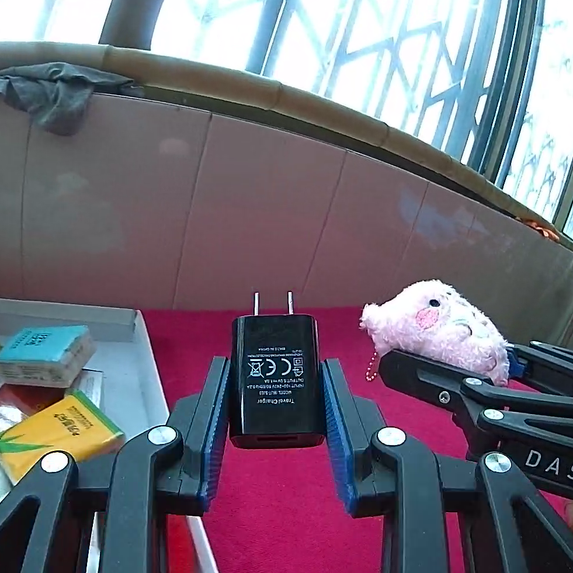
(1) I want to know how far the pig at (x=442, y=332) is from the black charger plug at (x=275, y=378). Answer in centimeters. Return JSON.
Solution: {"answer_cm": 8.2}
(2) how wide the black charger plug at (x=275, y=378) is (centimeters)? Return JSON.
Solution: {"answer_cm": 2.7}
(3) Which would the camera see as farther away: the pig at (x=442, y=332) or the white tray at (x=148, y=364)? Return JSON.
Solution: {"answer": "white tray"}
